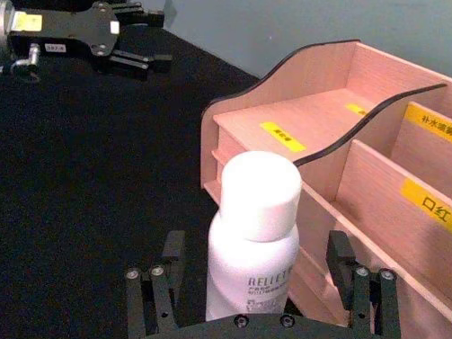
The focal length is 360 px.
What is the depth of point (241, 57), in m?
0.67
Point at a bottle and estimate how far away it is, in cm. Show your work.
Location: (253, 233)
Edge pixels: (208, 234), (297, 238)
Apparent size = √((297 − 208)² + (238 − 234)²) = 89 px
Physical size ≈ 4.1 cm
Distance = focal length × physical size ÷ apparent size = 360 × 4.1 ÷ 89 = 16.6 cm
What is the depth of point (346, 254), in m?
0.15
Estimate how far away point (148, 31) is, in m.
0.84
